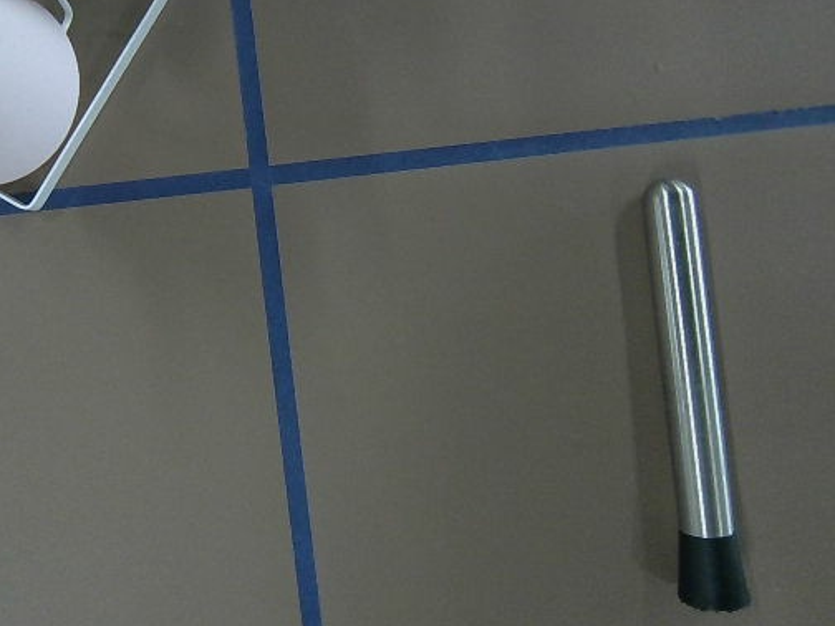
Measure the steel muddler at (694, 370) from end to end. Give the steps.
Actual size ≈ 21.5 cm
Edge pixels: (678, 181), (715, 610)
Size in the image = √((715 − 678)² + (610 − 181)²) = 431 px
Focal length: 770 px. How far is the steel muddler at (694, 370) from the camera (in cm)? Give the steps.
Depth = focal length × actual size / size in the image = 770 × 21.5 / 431 = 38.4 cm
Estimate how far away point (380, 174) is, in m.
0.39
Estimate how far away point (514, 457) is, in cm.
39.2
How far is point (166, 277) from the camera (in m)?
0.38
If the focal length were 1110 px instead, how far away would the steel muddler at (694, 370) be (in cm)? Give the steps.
Depth = focal length × actual size / size in the image = 1110 × 21.5 / 431 = 55.4 cm
